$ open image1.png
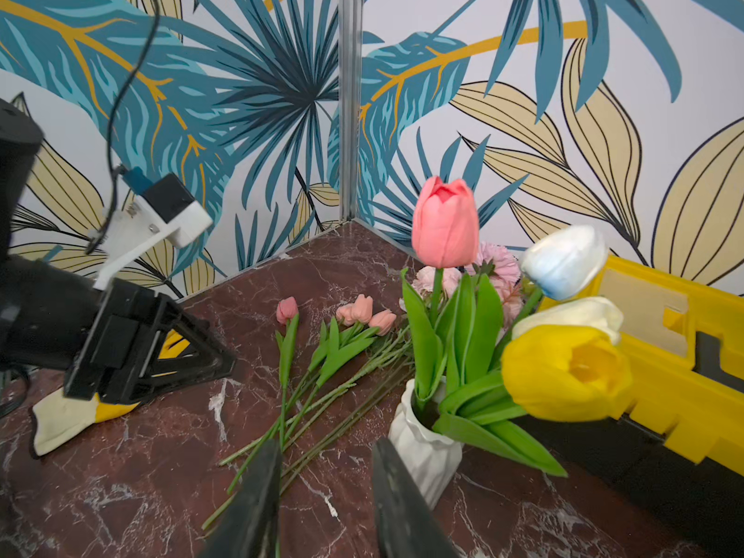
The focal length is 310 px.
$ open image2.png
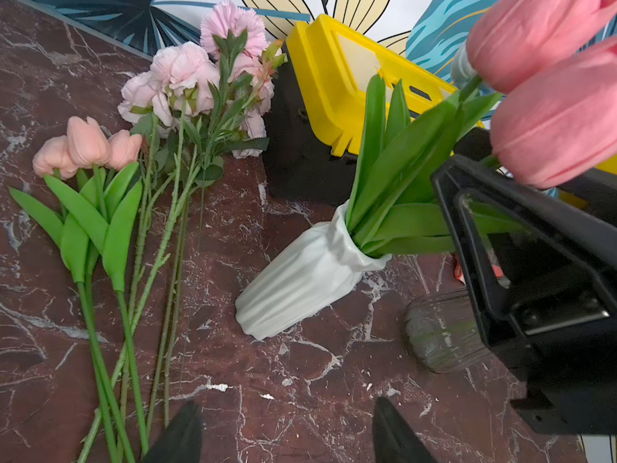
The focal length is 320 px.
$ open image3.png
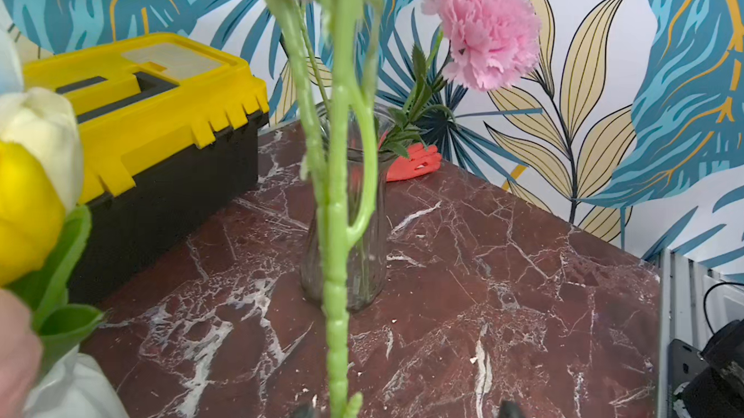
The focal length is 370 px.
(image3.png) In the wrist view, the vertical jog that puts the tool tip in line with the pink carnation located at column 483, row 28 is 77 mm up.
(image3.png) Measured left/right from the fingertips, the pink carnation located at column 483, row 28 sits 40 mm to the right.
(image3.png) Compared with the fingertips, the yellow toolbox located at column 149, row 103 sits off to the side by 252 mm to the left.
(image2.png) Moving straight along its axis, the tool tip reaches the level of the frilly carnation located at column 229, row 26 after 359 mm.
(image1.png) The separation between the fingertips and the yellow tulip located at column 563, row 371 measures 86 mm.
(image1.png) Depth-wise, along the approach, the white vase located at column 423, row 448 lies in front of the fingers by 97 mm.
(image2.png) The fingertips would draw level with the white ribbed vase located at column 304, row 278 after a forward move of 143 mm.
